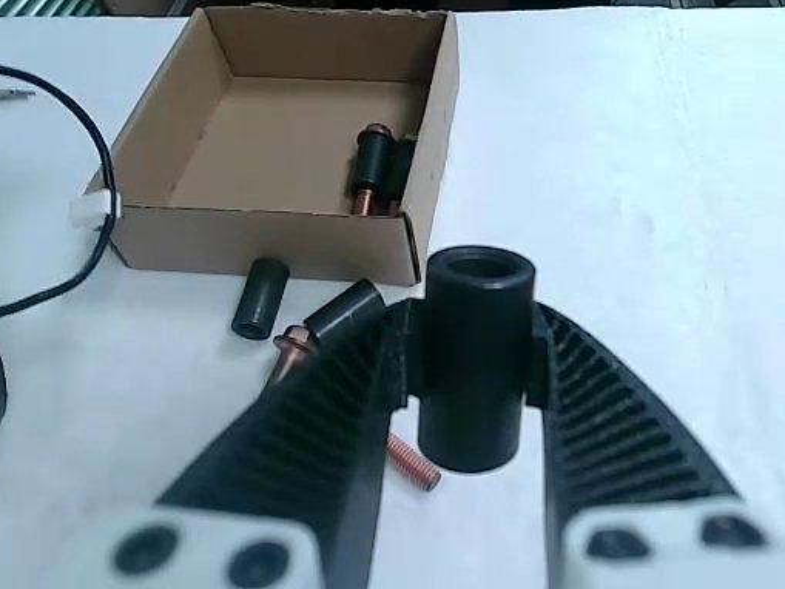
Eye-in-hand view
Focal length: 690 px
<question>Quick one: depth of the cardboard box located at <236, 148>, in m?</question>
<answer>Approximately 0.395 m.</answer>
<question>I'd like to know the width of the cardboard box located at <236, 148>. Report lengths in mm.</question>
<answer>That'd be about 157 mm.</answer>
